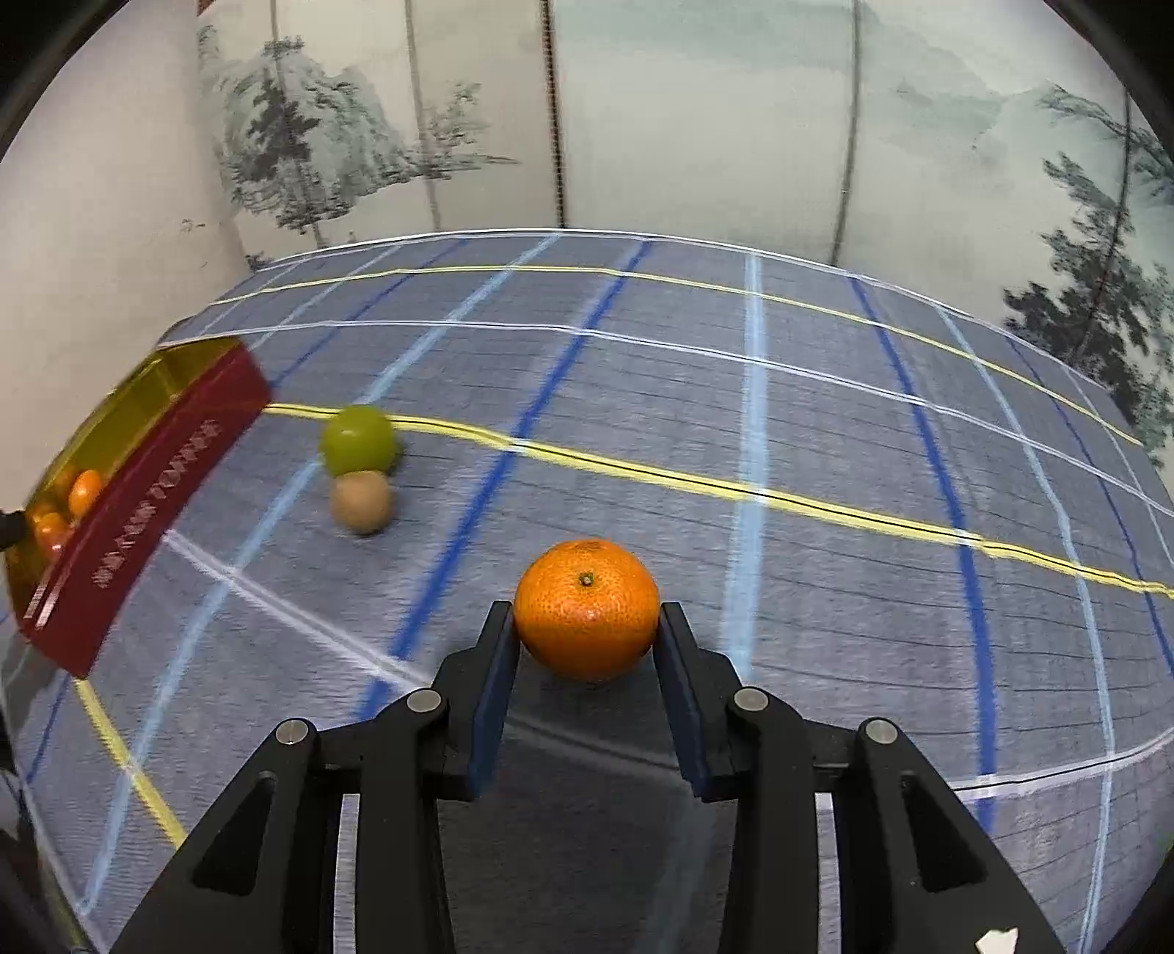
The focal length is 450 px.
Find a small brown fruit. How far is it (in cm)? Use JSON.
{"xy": [360, 501], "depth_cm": 15.7}
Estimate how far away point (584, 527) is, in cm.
16.7
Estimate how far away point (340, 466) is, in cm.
16.8
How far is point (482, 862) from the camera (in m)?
0.091
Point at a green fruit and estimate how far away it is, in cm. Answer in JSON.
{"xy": [358, 441], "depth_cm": 16.8}
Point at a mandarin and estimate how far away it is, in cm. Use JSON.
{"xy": [585, 610], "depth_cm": 10.5}
